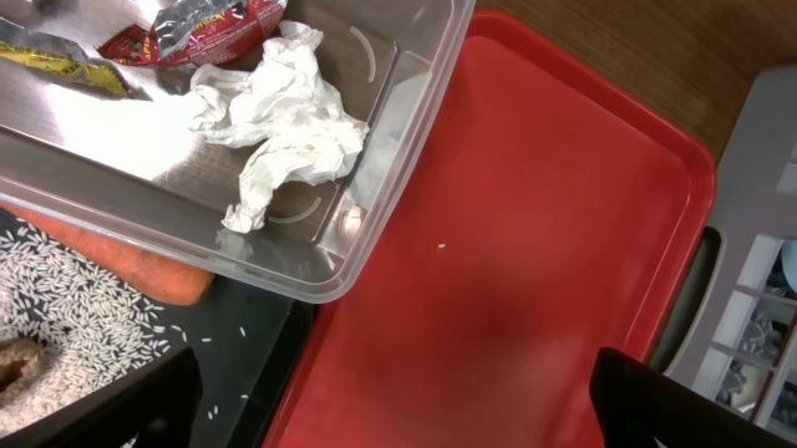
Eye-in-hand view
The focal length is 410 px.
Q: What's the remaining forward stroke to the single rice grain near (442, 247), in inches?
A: 8.1
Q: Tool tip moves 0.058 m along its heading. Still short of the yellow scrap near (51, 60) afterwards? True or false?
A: true
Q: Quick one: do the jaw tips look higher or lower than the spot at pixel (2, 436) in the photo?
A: higher
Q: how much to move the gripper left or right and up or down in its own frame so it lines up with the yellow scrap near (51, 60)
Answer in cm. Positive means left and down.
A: [16.8, -5.9]
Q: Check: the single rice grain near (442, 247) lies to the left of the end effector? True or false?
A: false
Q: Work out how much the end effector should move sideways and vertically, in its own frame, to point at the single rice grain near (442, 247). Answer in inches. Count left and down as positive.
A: [-1.3, 3.2]
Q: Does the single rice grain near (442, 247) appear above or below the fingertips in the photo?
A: above
